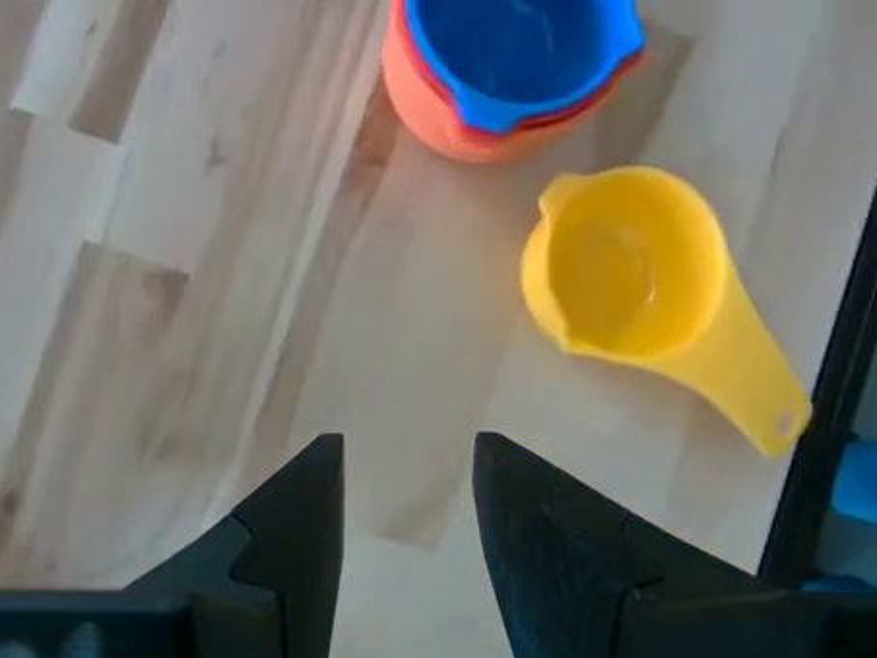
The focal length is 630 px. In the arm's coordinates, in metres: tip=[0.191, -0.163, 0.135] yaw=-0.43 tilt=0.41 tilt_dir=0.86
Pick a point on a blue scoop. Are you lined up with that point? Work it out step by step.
Blue scoop: at (520, 55)
Where the gripper would land: (342, 416)
Error right in the picture ≈ 0.066 m
Error up in the picture ≈ 0.138 m
Picture right, in the arm's axes = (cos(yaw), sin(yaw)) = (cos(-0.43), sin(-0.43)) = (0.909, -0.417)
Picture up, in the arm's axes = (-sin(yaw), cos(yaw)) = (0.417, 0.909)
Move = error right × picture right + error up × picture up = 0.066 × (0.909, -0.417) + 0.138 × (0.417, 0.909) = (0.118, 0.098) m
Goal = tip + move = (0.191, -0.163) + (0.118, 0.098) = (0.309, -0.065) m
Distance to move = √(0.118² + 0.098²) = 0.153 m
Lined up (within 0.02 m)? 0.153 ≥ 0.02, so no
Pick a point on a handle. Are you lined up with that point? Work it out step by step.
Handle: at (732, 367)
Where the gripper would land: (342, 416)
Error right in the picture ≈ 0.143 m
Error up in the picture ≈ 0.018 m
Picture right, in the arm's axes = (cos(yaw), sin(yaw)) = (cos(-0.43), sin(-0.43)) = (0.909, -0.417)
Picture up, in the arm's axes = (-sin(yaw), cos(yaw)) = (0.417, 0.909)
Move = error right × picture right + error up × picture up = 0.143 × (0.909, -0.417) + 0.018 × (0.417, 0.909) = (0.137, -0.043) m
Goal = tip + move = (0.191, -0.163) + (0.137, -0.043) = (0.328, -0.206) m
Distance to move = √(0.137² + (-0.043)²) = 0.144 m
Lined up (within 0.02 m)? 0.144 ≥ 0.02, so no
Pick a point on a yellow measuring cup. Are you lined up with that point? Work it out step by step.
Yellow measuring cup: at (633, 288)
Where the gripper would land: (342, 416)
Error right in the picture ≈ 0.118 m
Error up in the picture ≈ 0.052 m
Picture right, in the arm's axes = (cos(yaw), sin(yaw)) = (cos(-0.43), sin(-0.43)) = (0.909, -0.417)
Picture up, in the arm's axes = (-sin(yaw), cos(yaw)) = (0.417, 0.909)
Move = error right × picture right + error up × picture up = 0.118 × (0.909, -0.417) + 0.052 × (0.417, 0.909) = (0.129, -0.002) m
Goal = tip + move = (0.191, -0.163) + (0.129, -0.002) = (0.320, -0.165) m
Distance to move = √(0.129² + (-0.002)²) = 0.129 m
Lined up (within 0.02 m)? 0.129 ≥ 0.02, so no
